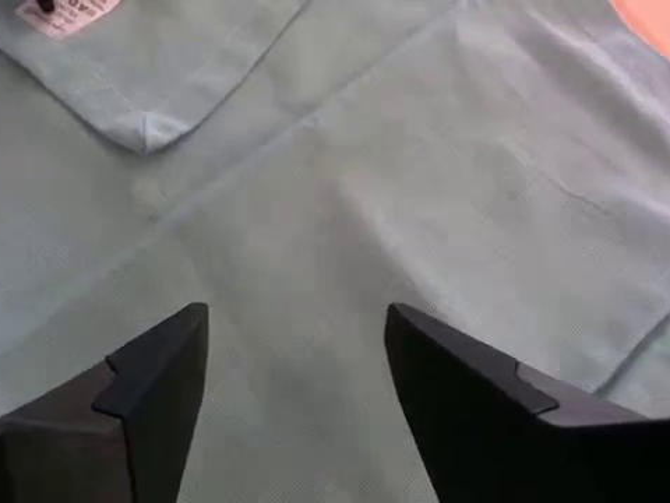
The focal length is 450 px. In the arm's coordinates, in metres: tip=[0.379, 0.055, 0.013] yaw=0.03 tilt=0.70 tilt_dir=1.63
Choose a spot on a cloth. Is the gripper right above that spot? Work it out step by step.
Cloth: at (144, 71)
Going straight down, the gripper lands at: (310, 341)
Gap right in the picture ≈ -0.053 m
Gap up in the picture ≈ 0.091 m
Picture right, in the arm's axes = (cos(yaw), sin(yaw)) = (cos(0.03), sin(0.03)) = (1.000, 0.030)
Picture up, in the arm's axes = (-sin(yaw), cos(yaw)) = (-0.030, 1.000)
Move = gap right × picture right + gap up × picture up = -0.053 × (1.000, 0.030) + 0.091 × (-0.030, 1.000) = (-0.056, 0.089) m
Target = tip + move = (0.379, 0.055) + (-0.056, 0.089) = (0.323, 0.144) m
Length of the move = √((-0.056)² + 0.089²) = 0.105 m
Lined up (within 0.02 m)? 0.105 ≥ 0.02, so no
